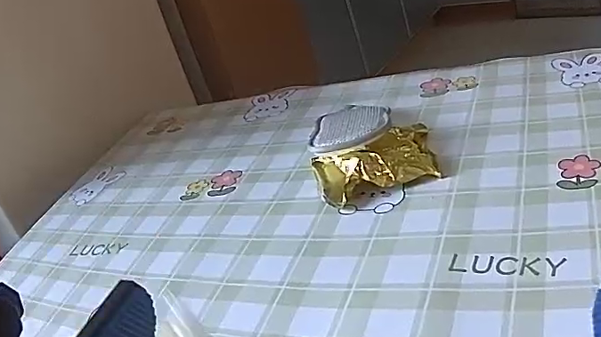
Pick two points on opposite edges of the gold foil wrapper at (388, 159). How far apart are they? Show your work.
Actual size ~ 12.1 cm
Endpoints: (317, 181), (428, 147)
Size in pixels = sqrt((428 - 317)**2 + (181 - 147)**2) = 116 px
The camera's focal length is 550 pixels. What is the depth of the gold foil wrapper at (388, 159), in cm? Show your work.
Distance from the camera = focal length * actual size / size in pixels = 550 * 12.1 / 116 = 57.4 cm
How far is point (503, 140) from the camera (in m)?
0.573
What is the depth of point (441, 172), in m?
0.552
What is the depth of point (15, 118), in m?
0.733
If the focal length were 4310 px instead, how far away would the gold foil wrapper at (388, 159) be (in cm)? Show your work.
Distance from the camera = focal length * actual size / size in pixels = 4310 * 12.1 / 116 = 449.6 cm
